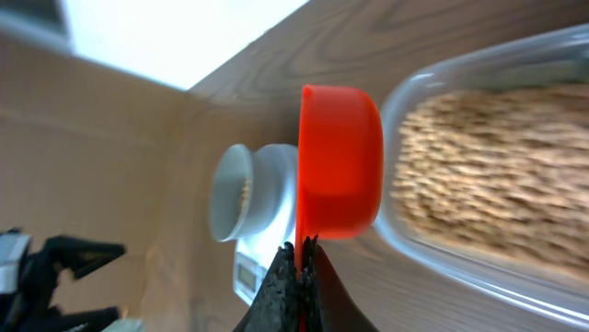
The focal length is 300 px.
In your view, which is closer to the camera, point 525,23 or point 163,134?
point 525,23

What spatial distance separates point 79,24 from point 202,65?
0.999ft

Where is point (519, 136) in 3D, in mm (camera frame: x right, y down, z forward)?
(118, -15, 153)

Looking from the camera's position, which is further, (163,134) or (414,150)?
(163,134)

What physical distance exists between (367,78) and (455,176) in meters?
0.183

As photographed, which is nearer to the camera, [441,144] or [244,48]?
[441,144]

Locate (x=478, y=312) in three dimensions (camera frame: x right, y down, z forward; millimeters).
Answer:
(124, 98, 197)

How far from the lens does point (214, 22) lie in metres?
0.596

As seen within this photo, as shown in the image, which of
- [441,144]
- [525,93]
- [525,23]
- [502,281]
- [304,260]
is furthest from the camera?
[525,23]

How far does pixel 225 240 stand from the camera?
13.78 inches

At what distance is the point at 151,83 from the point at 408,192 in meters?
1.057

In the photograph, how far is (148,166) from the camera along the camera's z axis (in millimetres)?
1038

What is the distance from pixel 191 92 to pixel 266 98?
0.581 metres

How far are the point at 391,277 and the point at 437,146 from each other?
0.426 feet

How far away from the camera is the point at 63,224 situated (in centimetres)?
92.0

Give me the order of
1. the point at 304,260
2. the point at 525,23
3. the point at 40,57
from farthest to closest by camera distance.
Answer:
the point at 40,57
the point at 525,23
the point at 304,260

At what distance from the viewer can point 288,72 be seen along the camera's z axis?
18.81 inches

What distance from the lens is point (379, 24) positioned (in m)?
0.329

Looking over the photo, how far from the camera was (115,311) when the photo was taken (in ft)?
1.051

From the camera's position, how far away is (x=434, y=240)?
0.170m

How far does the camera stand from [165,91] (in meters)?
1.058

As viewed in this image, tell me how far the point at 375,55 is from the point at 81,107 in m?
0.965

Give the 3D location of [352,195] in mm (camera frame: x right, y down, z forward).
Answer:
(20, 10, 97)
